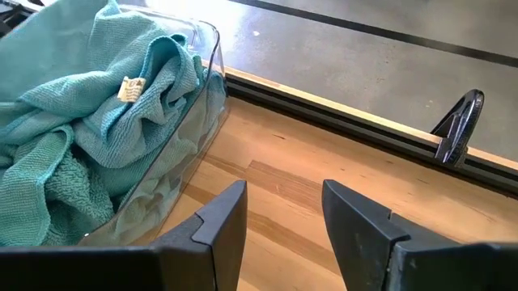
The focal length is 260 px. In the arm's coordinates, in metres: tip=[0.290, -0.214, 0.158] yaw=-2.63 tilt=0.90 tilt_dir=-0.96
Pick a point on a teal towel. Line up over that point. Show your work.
Teal towel: at (65, 132)
Spot straight below the gripper: (295, 253)
Error right in the image ≈ -0.174 m
Error up in the image ≈ 0.074 m
Image right, in the arm's axes = (cos(yaw), sin(yaw)) = (cos(-2.63), sin(-2.63)) = (-0.872, -0.490)
Image up, in the arm's axes = (-sin(yaw), cos(yaw)) = (0.490, -0.872)
Move = error right × image right + error up × image up = -0.174 × (-0.872, -0.490) + 0.074 × (0.490, -0.872) = (0.188, 0.021) m
Target = tip + move = (0.290, -0.214) + (0.188, 0.021) = (0.478, -0.193) m
Length of the move = √(0.188² + 0.021²) = 0.189 m
Lined up already (within 0.02 m)? 0.189 ≥ 0.02, so no
